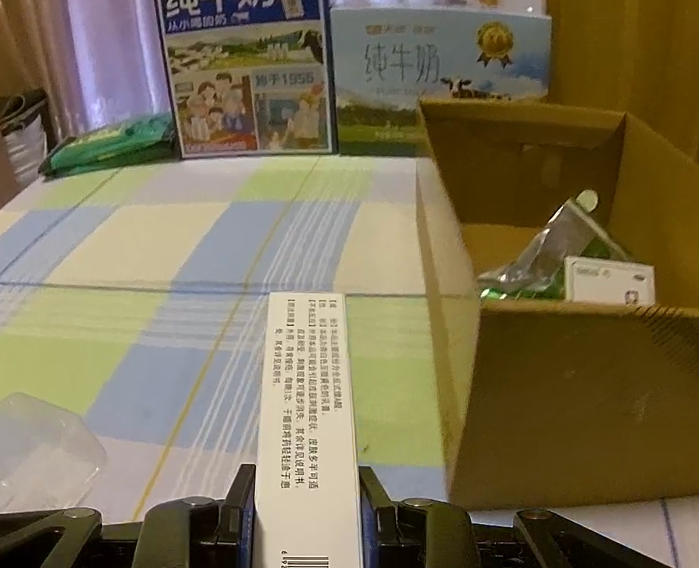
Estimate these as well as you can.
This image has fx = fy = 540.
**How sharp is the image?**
Somewhat soft and grainy

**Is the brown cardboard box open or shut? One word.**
Open

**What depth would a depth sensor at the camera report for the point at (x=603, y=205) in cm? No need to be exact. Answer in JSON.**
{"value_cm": 51}

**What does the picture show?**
A gripper holds a slim white box with Chinese text over a checked tablecloth, with an open brown box to the right and milk cartons behind.

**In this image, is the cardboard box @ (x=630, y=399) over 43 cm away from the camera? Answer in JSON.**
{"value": false}

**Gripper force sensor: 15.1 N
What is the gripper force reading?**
15.1 N

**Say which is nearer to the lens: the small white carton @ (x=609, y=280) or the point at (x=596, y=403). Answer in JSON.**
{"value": "point at (x=596, y=403)"}

